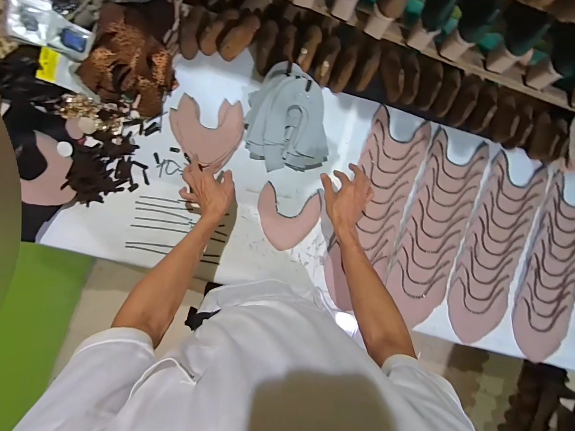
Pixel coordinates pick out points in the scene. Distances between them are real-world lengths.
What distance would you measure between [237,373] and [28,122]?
78.9cm

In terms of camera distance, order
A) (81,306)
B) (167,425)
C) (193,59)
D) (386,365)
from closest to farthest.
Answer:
(167,425), (386,365), (193,59), (81,306)

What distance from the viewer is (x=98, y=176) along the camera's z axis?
2.161 ft

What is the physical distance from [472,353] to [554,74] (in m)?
1.598

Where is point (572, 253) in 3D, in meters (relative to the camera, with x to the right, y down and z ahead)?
(0.810, 0.106, 0.756)

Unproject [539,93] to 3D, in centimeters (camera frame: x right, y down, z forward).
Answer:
(61.9, -30.1, 65.2)

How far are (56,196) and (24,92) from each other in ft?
0.779

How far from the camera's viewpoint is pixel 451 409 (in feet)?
0.991

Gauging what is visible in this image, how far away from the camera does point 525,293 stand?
76.0cm

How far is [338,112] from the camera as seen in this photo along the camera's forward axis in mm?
723

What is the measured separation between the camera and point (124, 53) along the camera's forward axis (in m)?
0.614

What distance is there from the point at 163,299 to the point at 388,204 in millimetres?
590

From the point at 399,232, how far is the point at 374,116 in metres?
0.325

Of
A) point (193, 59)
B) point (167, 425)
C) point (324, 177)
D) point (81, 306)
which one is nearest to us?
point (167, 425)

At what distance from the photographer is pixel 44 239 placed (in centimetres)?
65.4

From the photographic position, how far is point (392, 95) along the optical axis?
0.709 meters

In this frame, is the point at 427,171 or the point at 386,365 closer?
the point at 386,365

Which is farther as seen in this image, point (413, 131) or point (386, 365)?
point (413, 131)

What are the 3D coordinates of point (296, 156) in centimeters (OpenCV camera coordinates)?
(2.4, -15.2, 68.5)

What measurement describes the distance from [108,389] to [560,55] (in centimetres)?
97.7

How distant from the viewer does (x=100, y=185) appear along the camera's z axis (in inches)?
26.20

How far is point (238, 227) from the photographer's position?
2.326 ft

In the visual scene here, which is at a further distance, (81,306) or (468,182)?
(81,306)
